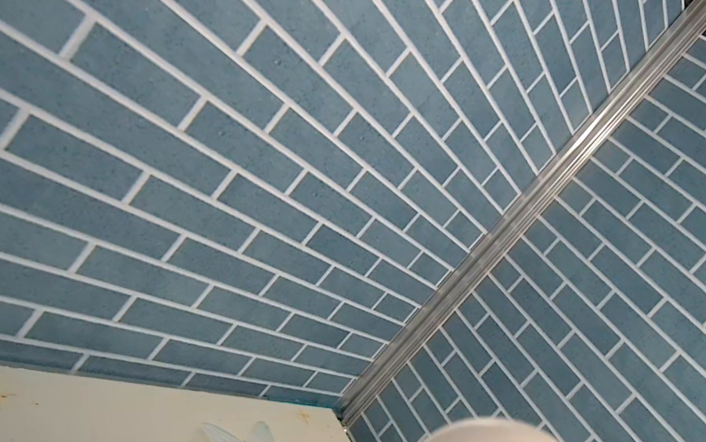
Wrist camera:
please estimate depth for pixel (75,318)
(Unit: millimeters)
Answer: 579 millimeters.
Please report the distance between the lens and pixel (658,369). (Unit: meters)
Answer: 0.603 meters, roughly.
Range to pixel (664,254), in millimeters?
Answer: Somewhere near 653 millimeters.
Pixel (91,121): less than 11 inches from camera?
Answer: No
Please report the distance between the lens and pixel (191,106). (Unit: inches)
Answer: I'd say 20.2 inches.
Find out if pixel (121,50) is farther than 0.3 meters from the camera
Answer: Yes
